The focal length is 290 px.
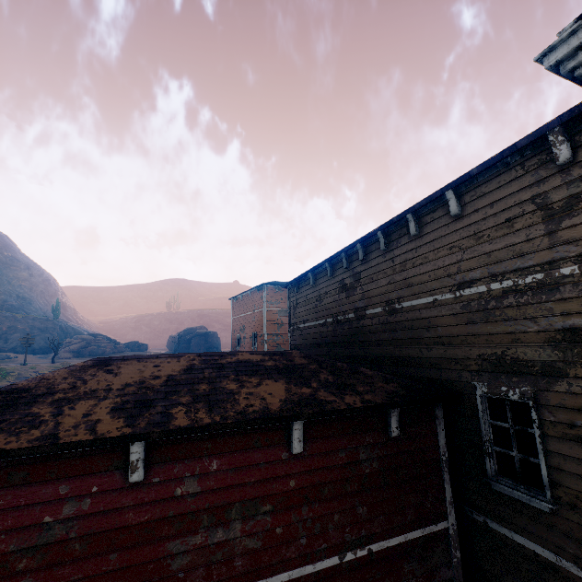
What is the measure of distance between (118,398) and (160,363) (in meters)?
1.28

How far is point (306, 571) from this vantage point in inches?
162

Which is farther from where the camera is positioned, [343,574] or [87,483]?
[343,574]

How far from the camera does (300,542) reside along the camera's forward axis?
4177 mm

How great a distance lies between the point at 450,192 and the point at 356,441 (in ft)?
16.3

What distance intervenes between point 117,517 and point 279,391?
8.29ft

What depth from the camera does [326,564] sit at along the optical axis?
423 cm

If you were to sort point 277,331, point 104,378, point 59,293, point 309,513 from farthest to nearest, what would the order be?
point 59,293, point 277,331, point 104,378, point 309,513

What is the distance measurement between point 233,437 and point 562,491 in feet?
15.4

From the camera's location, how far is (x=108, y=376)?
4791mm

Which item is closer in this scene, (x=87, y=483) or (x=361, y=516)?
(x=87, y=483)

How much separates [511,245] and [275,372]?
15.1 feet

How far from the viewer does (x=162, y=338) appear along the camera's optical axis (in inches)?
3066

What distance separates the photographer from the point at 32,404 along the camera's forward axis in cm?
386

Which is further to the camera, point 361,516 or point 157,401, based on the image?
point 361,516

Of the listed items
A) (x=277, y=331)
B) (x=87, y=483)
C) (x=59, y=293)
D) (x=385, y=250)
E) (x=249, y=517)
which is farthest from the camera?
(x=59, y=293)

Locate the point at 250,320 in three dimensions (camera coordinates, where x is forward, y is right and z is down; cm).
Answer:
(2727, -380, 271)

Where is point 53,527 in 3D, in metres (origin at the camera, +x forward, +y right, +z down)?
(3.28, -2.65, 2.64)

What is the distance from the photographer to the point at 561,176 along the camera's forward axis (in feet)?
14.1

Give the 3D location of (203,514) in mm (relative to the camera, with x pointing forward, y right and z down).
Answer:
(3822, -1133, 2909)

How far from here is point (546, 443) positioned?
4327mm

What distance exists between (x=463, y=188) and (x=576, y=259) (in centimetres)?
234

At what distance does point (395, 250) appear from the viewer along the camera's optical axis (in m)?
7.53
